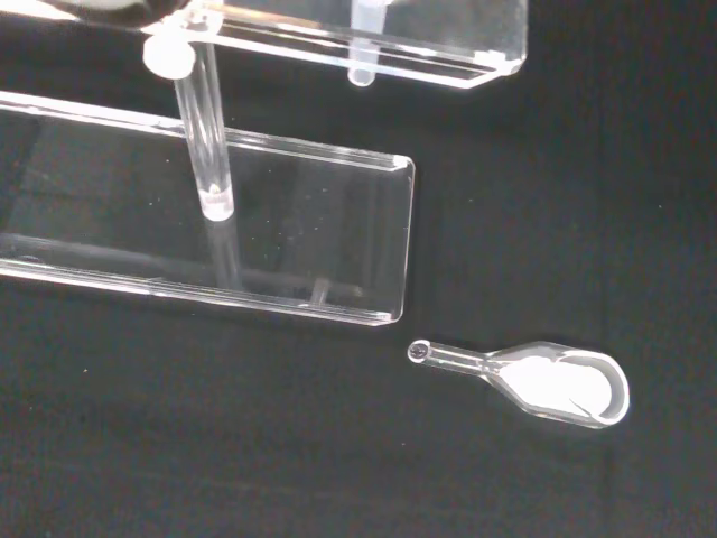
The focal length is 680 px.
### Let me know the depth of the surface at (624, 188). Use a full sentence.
The surface at (624, 188) sits 0.391 meters from the camera.

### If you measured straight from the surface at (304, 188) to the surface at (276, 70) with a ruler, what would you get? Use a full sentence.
The distance of the surface at (304, 188) from the surface at (276, 70) is about 0.078 meters.

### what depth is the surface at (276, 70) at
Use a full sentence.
The depth at the surface at (276, 70) is 0.390 meters.

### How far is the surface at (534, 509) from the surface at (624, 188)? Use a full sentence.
The direct distance between the surface at (534, 509) and the surface at (624, 188) works out to 0.186 meters.

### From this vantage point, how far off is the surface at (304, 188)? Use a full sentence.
The camera is separated from the surface at (304, 188) by 0.364 meters.

